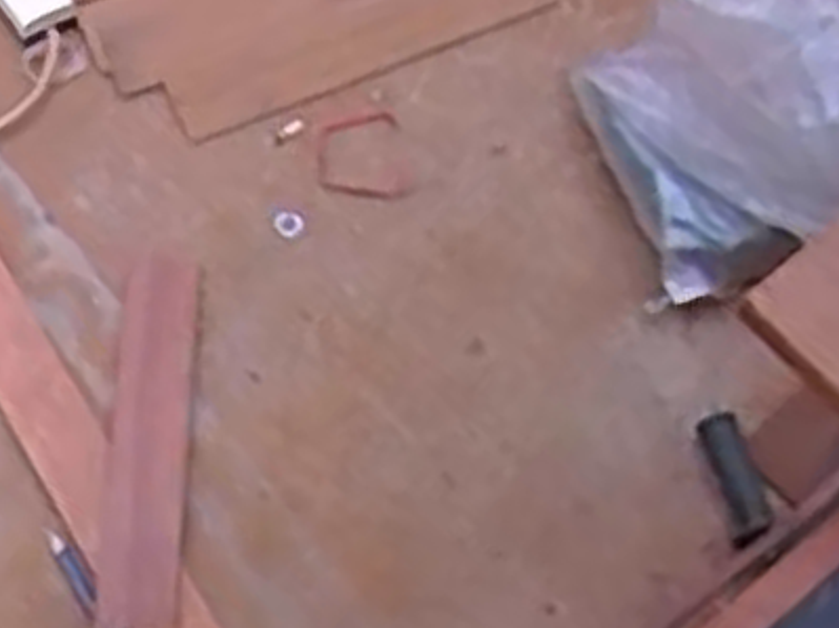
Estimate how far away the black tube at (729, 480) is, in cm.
132.6
